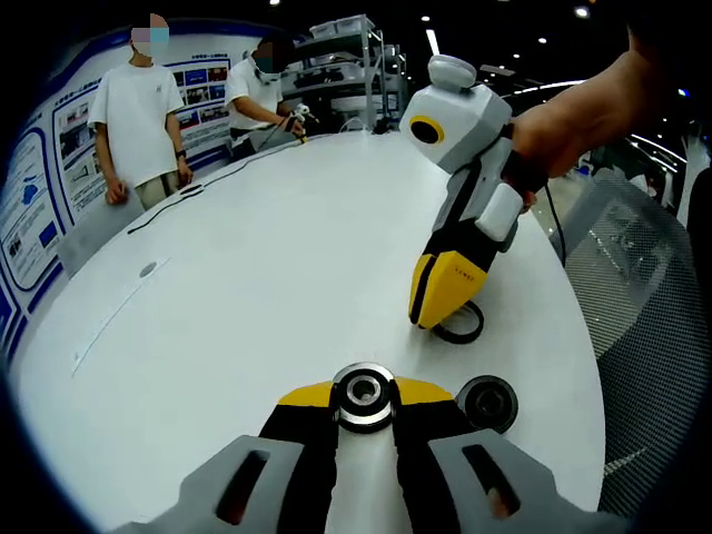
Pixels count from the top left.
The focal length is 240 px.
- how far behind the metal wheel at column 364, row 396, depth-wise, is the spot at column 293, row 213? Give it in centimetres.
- Approximately 23.7 cm.
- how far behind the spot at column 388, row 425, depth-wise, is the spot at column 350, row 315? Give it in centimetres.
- Approximately 7.3 cm.
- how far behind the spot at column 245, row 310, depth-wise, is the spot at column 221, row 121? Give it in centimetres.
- Approximately 155.2 cm.
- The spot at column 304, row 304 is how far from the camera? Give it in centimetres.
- Approximately 20.6 cm.
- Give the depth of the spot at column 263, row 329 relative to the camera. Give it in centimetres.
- Approximately 18.5 cm.
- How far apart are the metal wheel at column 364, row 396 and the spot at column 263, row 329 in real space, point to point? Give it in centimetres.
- Approximately 10.6 cm.
